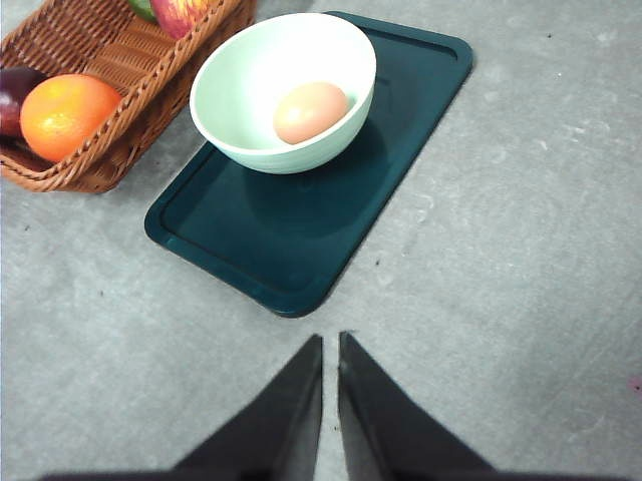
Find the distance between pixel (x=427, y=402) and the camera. 0.258m.
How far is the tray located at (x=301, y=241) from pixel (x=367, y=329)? 0.078m.
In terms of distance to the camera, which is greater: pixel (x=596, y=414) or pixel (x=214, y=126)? Pixel (x=214, y=126).
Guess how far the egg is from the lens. 0.320m.
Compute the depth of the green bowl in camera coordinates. 0.350m.
